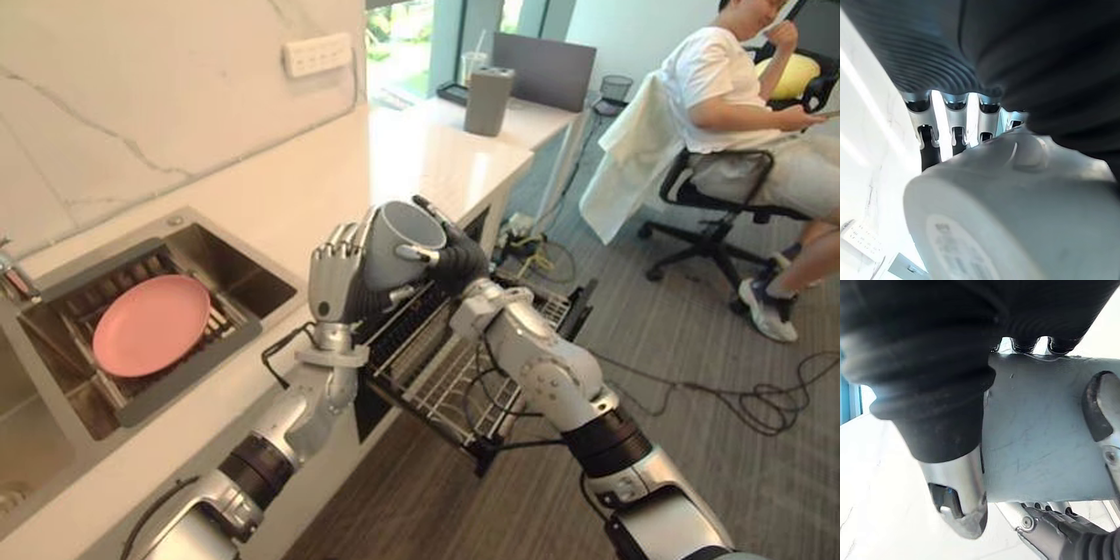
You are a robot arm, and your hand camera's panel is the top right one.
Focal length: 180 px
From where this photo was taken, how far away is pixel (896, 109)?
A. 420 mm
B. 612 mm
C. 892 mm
B.
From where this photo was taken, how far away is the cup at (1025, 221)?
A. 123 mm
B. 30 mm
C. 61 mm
C.
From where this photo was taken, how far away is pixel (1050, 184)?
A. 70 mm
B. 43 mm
A.
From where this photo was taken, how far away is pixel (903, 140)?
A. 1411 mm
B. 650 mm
B.
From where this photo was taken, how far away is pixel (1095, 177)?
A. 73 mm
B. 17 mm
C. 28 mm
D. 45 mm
A.
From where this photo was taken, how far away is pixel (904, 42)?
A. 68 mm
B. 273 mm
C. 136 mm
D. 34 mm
A.
